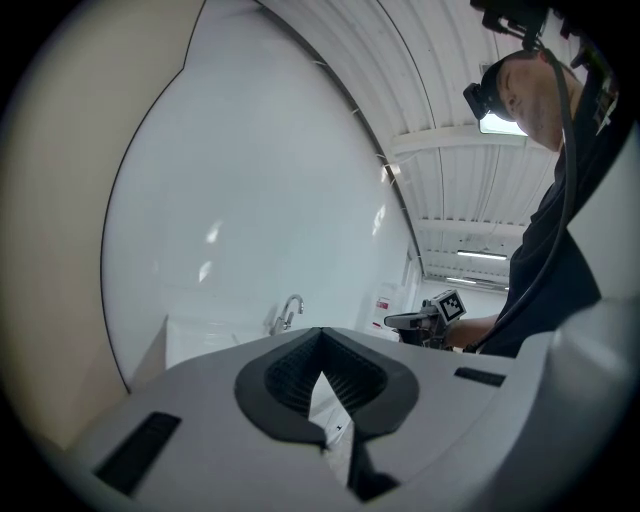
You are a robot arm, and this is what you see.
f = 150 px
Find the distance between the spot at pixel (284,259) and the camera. 32.7 inches.
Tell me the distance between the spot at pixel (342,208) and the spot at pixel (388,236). 47.3 inches.
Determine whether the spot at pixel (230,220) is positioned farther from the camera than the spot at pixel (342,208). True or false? False.
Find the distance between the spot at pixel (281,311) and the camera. 33.1 inches.
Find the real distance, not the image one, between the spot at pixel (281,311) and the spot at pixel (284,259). 12.2 inches.
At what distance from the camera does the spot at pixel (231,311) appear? 24.6 inches.
